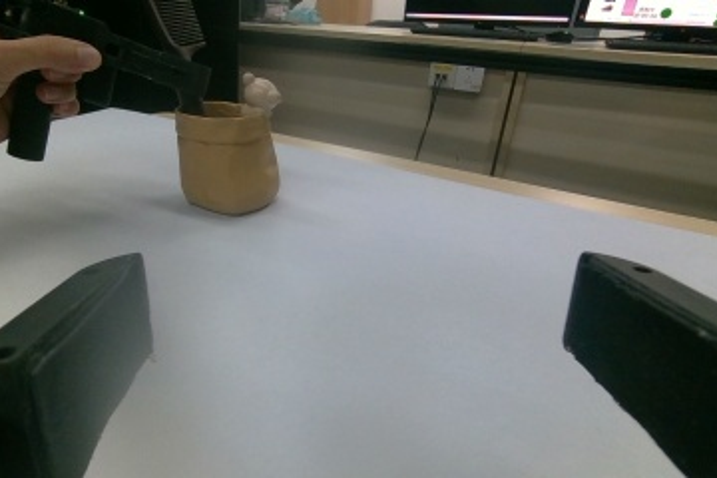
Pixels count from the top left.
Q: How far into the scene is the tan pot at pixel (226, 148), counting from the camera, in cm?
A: 33.0 centimetres
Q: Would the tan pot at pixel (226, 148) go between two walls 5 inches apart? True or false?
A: true
